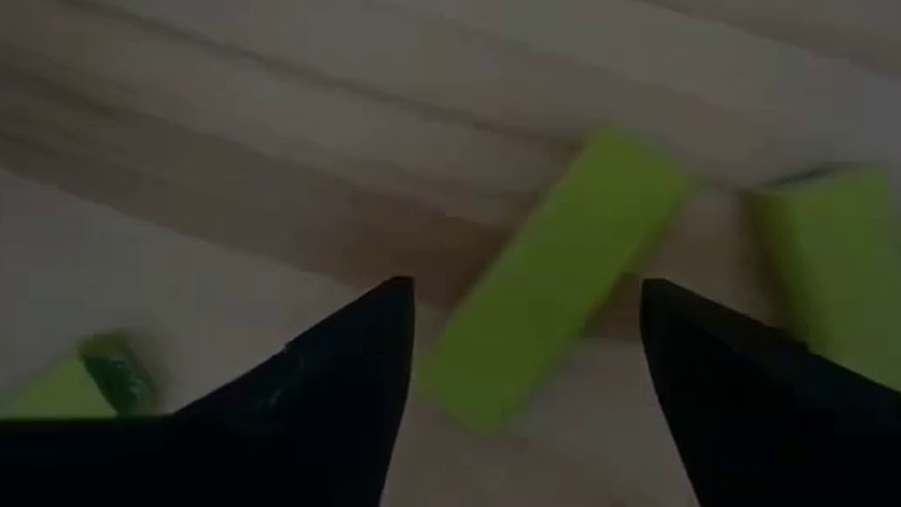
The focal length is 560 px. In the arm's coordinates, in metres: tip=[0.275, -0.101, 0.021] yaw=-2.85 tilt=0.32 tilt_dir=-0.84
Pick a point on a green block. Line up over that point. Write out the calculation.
Green block: at (589, 229)
Going straight down, the gripper lands at: (534, 276)
Offset right in the image ≈ 0.013 m
Offset up in the image ≈ 0.011 m
Image right, in the arm's axes = (cos(yaw), sin(yaw)) = (cos(-2.85), sin(-2.85)) = (-0.958, -0.287)
Image up, in the arm's axes = (-sin(yaw), cos(yaw)) = (0.287, -0.958)
Move = offset right × image right + offset up × image up = 0.013 × (-0.958, -0.287) + 0.011 × (0.287, -0.958) = (-0.009, -0.014) m
New position = tip + move = (0.275, -0.101) + (-0.009, -0.014) = (0.266, -0.115) m
Distance to move = √((-0.009)² + (-0.014)²) = 0.017 m
Lined up already (within 0.02 m)? 0.017 < 0.02, so yes
